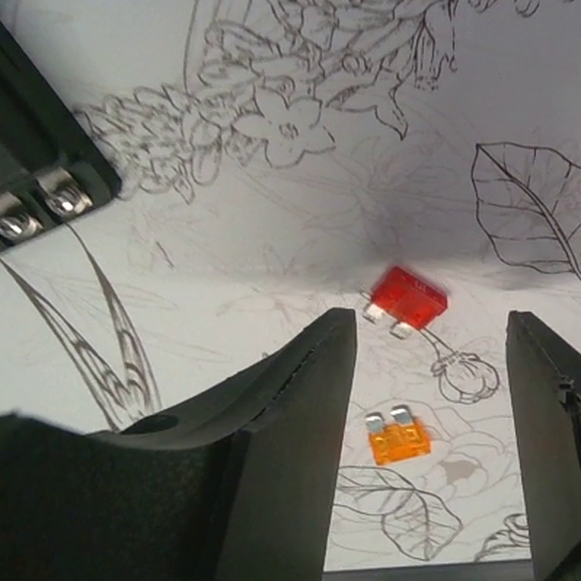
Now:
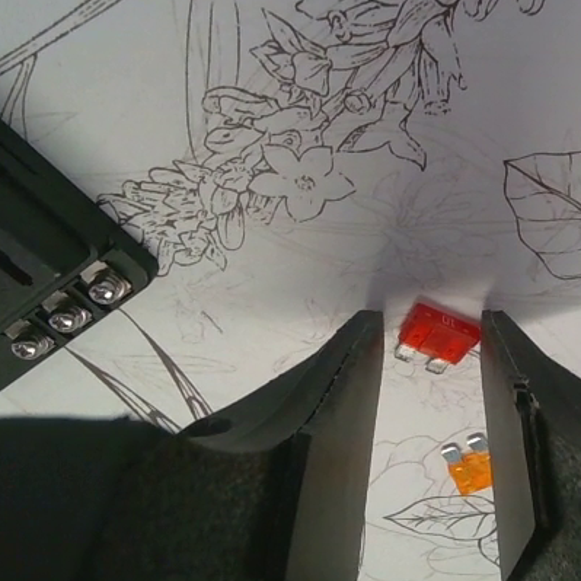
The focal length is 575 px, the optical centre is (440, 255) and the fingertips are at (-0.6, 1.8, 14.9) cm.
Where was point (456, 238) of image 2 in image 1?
[419, 209]
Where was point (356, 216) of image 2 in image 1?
[330, 172]
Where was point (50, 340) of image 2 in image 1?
out of view
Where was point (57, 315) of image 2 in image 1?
[5, 218]
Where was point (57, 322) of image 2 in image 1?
[3, 226]
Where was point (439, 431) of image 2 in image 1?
[366, 399]
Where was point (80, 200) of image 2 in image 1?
[57, 105]
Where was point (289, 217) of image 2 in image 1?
[265, 162]
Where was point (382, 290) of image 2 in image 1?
[339, 247]
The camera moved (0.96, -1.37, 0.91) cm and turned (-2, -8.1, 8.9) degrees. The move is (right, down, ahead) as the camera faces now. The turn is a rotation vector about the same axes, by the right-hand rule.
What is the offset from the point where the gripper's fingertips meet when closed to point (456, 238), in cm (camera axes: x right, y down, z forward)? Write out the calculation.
Same point in image 1: (419, 209)
Lens distortion: small
Without the rotation = (419, 209) rotated by (2, 8.1, -8.9) degrees = (492, 186)
Parallax in y = 186 - 238 = -52 px
Pixels from centre = 186 - 255 = -69 px
Depth = (focal length * move down - pixels from centre * move ahead) / parallax = (575 * (-1.37) - (-69) * 0.91) / (-52) = (-787.75 - (-62.79)) / (-52) = -724.96 / (-52) = 13.9 cm
Right of the camera = (x - centre x) * depth / focal length = (456 - 440) * 13.9 / 575 = 0.4 cm
Down from the camera = (y - centre y) * depth / focal length = (238 - 255) * 13.9 / 575 = -0.4 cm
Offset = (right, down, depth) - fingertips = (0.4, -0.4, 13.9) - (-0.6, 1.8, 14.9) = (1.0, -2.2, -1.0) cm
Is that point where the fingertips would close? no
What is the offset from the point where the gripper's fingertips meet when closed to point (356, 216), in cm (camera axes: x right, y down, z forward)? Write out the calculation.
Same point in image 1: (330, 172)
Lens distortion: small
Without the rotation = (330, 172) rotated by (2, 8.1, -8.9) degrees = (399, 165)
Parallax in y = 165 - 216 = -51 px
Pixels from centre = 165 - 255 = -90 px
Depth = (focal length * move down - pixels from centre * move ahead) / parallax = (575 * (-1.37) - (-90) * 0.91) / (-51) = (-787.75 - (-81.9)) / (-51) = -705.85 / (-51) = 13.8 cm
Right of the camera = (x - centre x) * depth / focal length = (356 - 440) * 13.8 / 575 = -2.0 cm
Down from the camera = (y - centre y) * depth / focal length = (216 - 255) * 13.8 / 575 = -0.9 cm
Offset = (right, down, depth) - fingertips = (-2.0, -0.9, 13.8) - (-0.6, 1.8, 14.9) = (-1.4, -2.7, -1.1) cm
Is that point where the fingertips would close? no
